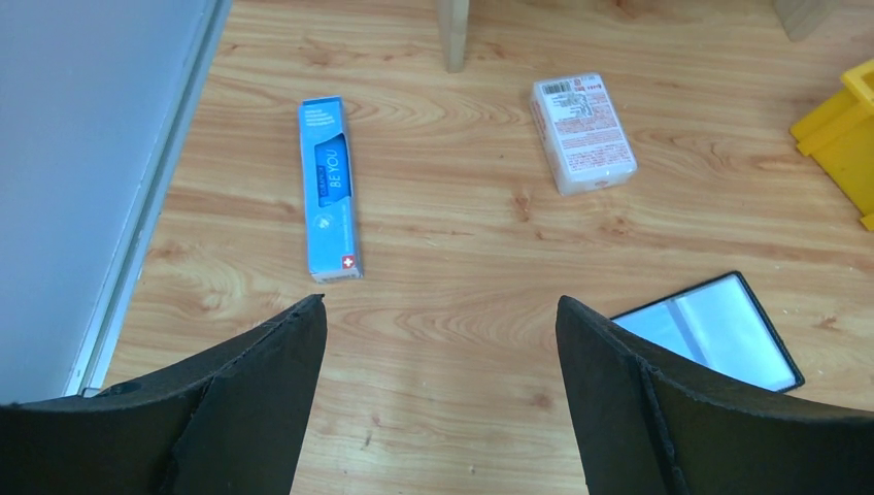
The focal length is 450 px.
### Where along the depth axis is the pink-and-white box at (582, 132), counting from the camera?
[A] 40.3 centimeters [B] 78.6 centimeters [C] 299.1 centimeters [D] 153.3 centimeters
A

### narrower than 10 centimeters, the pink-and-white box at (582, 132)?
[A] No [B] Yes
B

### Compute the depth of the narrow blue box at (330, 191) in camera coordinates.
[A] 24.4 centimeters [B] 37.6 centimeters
B

